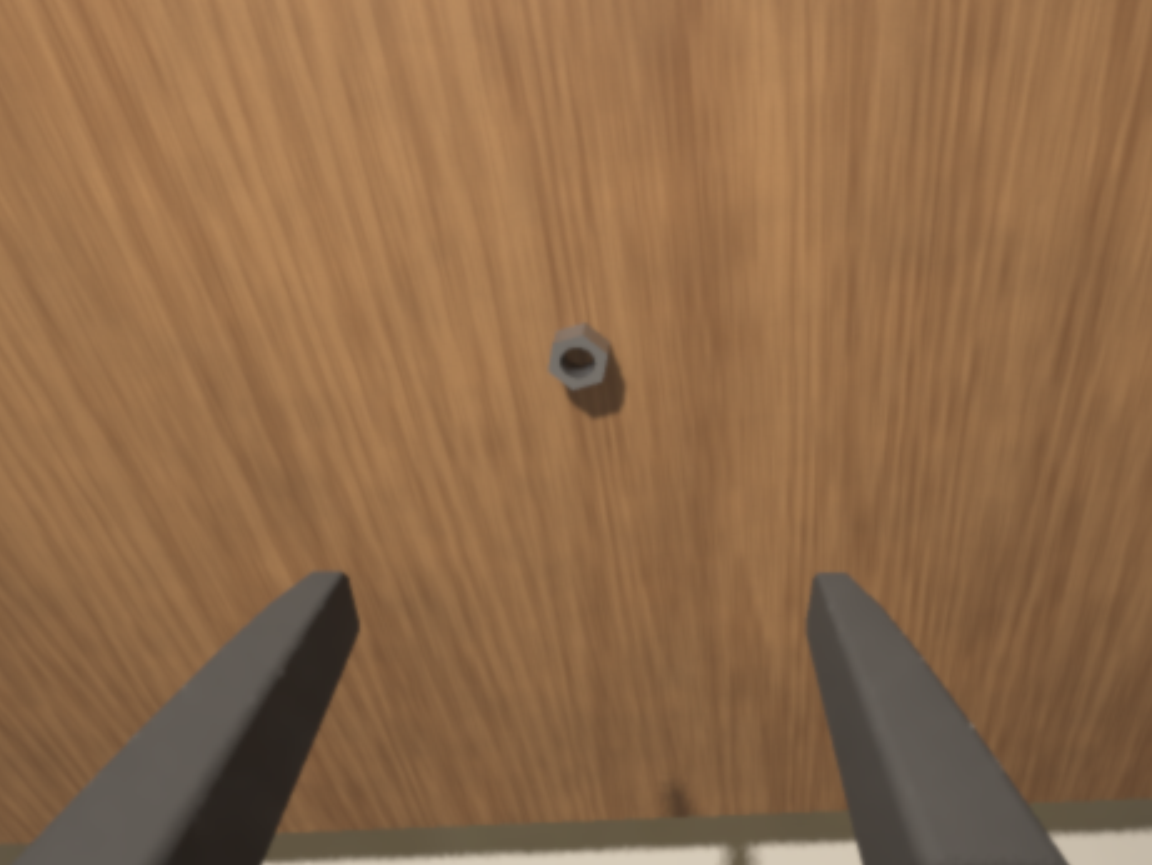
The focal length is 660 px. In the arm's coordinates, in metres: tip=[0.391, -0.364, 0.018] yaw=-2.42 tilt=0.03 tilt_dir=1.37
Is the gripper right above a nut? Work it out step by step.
Nut: pixel (573, 368)
Going straight down, the gripper lands at: (616, 338)
Gap right in the picture ≈ -0.015 m
Gap up in the picture ≈ -0.011 m
Picture right, in the arm's axes = (cos(yaw), sin(yaw)) = (cos(-2.42), sin(-2.42)) = (-0.751, -0.661)
Picture up, in the arm's axes = (-sin(yaw), cos(yaw)) = (0.661, -0.751)
Move = gap right · picture right + gap up · picture up = -0.015 · (-0.751, -0.661) + (-0.011) · (0.661, -0.751) = (0.004, 0.018) m
Target = tip + move = (0.391, -0.364) + (0.004, 0.018) = (0.395, -0.346) m
Distance to move = √(0.004² + 0.018²) = 0.018 m
Lined up (within 0.02 m)? 0.018 < 0.02, so yes
